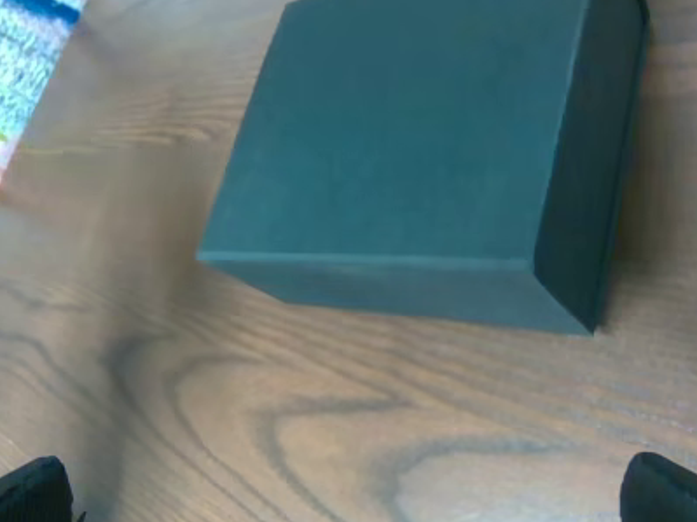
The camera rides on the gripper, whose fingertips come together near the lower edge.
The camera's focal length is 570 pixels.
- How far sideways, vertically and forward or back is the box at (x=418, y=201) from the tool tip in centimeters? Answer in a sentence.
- Shift 3.3cm to the right, 0.7cm up and 16.1cm forward.
